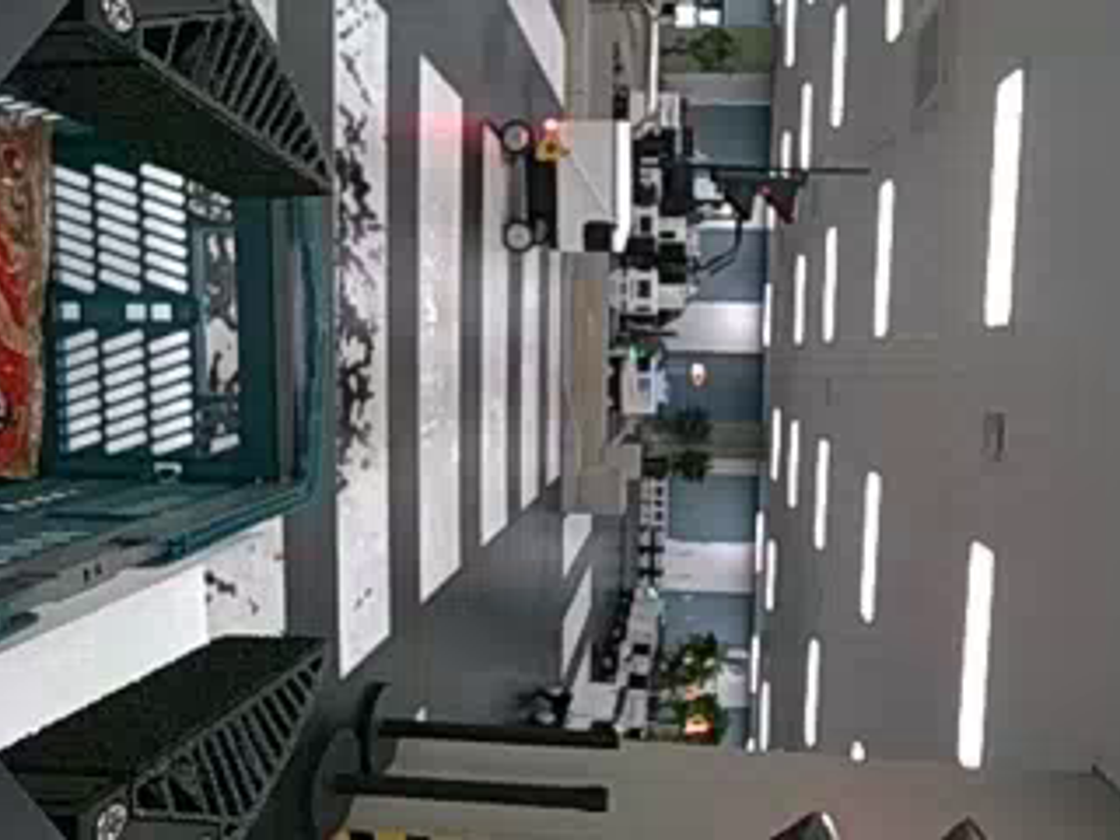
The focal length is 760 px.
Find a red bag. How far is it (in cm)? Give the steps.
Pixel: (15, 299)
Endpoints: (12, 113), (12, 477)
Apparent size = 477 − 113 = 364 px
Physical size ≈ 16.9 cm
Distance = focal length × physical size ÷ apparent size = 760 × 16.9 ÷ 364 = 35.3 cm
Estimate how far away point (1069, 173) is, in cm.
324.5
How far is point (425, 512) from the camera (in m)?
3.21
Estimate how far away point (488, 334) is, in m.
4.16
